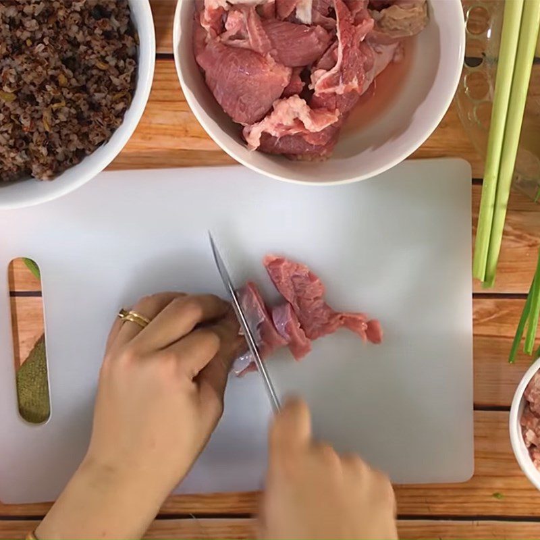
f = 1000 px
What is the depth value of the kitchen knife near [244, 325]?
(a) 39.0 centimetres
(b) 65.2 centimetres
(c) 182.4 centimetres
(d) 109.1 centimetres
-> b
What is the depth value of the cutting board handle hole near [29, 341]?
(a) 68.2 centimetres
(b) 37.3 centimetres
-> a
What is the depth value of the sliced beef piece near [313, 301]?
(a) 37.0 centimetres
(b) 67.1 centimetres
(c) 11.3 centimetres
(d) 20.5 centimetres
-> b
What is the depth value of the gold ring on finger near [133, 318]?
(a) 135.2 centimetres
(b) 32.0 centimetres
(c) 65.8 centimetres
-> c
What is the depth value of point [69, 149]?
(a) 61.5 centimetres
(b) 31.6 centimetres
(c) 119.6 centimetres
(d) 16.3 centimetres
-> a
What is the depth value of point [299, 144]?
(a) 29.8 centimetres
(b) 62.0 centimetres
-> b
